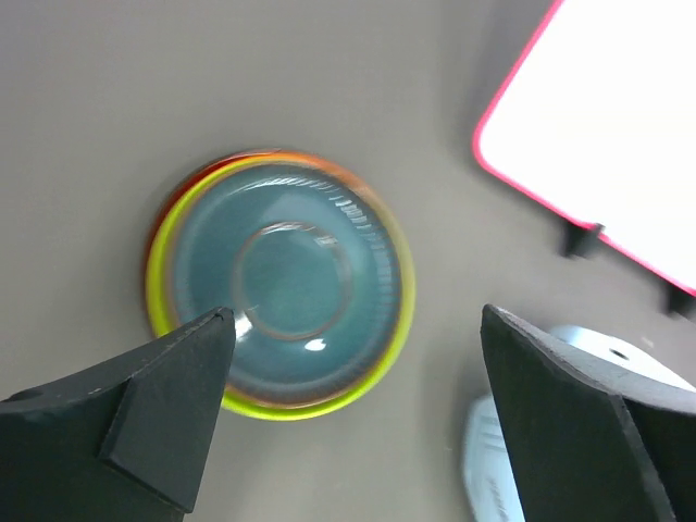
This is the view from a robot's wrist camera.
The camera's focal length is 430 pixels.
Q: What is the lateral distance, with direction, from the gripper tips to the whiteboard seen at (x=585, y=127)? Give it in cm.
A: right: 17.1 centimeters
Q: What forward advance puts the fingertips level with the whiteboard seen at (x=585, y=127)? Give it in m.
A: roughly 0.200 meters
